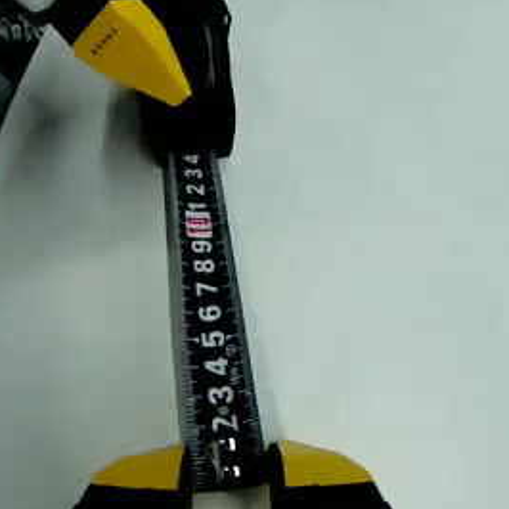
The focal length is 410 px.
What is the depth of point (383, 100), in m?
0.216
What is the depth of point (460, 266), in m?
0.157
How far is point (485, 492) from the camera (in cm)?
10.7
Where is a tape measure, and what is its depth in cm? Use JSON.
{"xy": [224, 441], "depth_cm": 11.1}
